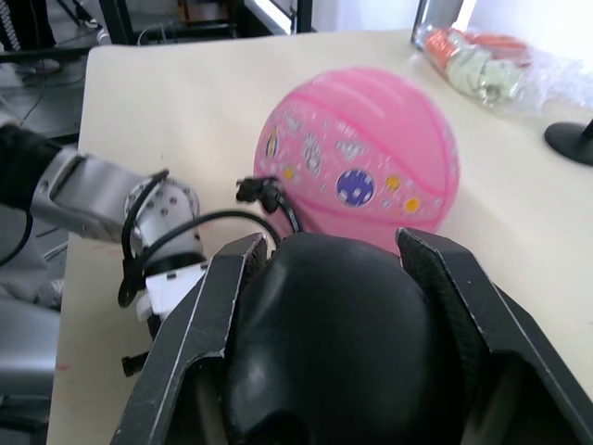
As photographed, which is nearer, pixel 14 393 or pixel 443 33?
pixel 14 393

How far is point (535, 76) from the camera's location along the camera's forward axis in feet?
1.82

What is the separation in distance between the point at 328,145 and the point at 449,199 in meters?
0.11

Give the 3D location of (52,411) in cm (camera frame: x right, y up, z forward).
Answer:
(-17.9, -13.8, 25.7)

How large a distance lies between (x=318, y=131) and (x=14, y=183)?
0.23 m

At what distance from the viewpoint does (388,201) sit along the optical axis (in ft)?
0.82

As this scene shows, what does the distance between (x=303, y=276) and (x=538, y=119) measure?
66.7cm

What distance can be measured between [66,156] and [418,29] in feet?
2.37

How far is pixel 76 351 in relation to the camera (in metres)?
0.29

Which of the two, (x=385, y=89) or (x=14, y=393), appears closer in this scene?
(x=385, y=89)

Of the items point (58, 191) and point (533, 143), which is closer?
point (58, 191)

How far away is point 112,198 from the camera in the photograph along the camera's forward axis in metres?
0.28

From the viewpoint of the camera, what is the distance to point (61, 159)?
27.3cm

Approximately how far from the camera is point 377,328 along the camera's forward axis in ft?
0.20

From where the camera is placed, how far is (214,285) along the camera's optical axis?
0.230ft

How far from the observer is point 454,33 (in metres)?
0.66

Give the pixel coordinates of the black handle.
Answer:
(343,342)

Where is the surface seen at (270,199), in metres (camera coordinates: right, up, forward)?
(-0.019, 0.014, 0.243)
